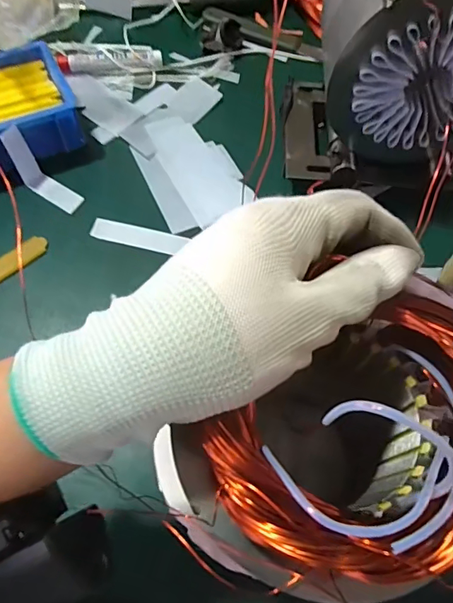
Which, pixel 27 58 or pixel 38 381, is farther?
pixel 27 58

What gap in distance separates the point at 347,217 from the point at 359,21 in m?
0.228

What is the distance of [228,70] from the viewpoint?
1.799 feet

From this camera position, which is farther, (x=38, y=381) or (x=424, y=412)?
(x=424, y=412)

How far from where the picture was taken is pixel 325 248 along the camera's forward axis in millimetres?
192

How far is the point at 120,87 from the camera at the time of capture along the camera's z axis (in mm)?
533

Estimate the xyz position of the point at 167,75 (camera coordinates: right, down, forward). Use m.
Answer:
(-0.066, -0.255, 0.543)

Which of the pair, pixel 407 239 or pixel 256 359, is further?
pixel 407 239

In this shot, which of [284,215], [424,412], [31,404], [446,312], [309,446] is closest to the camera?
[31,404]

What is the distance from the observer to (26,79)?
0.472 m

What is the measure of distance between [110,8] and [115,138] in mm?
206

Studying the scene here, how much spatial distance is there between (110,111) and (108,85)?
1.54 inches

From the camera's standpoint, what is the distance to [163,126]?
0.509 metres

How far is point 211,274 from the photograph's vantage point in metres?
0.160

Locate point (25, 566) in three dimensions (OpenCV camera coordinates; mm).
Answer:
(-84, 112, 182)

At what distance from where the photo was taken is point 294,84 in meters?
0.504

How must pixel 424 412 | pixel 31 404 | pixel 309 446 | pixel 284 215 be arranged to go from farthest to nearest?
pixel 309 446 > pixel 424 412 > pixel 284 215 > pixel 31 404

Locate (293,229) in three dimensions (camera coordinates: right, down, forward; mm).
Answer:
(25, -26, 172)

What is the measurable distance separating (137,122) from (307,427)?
0.368 meters

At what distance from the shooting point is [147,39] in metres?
0.583

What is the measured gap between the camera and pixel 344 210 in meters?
0.188

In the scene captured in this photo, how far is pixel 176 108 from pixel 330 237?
39.3 centimetres

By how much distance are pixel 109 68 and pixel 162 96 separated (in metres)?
0.070
